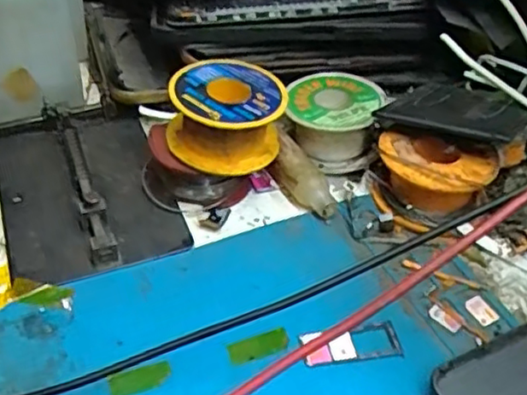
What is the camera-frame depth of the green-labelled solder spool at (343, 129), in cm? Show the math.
Opposite edges: (287, 103), (387, 103)
Physical span across the view ≈ 5.3 cm
Span in pixels = 387 − 287 = 100 px
Focal length ≈ 640 px
Depth = focal length × physical span / span in pixels = 640 × 5.3 / 100 = 33.9 cm
